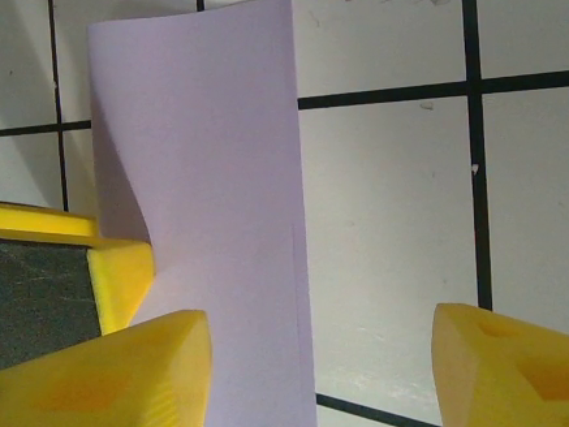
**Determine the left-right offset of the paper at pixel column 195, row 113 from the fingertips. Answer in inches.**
1.8 inches to the left to line up with the paper at pixel column 195, row 113.

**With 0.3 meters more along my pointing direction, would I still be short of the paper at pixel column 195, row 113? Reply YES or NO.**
NO.

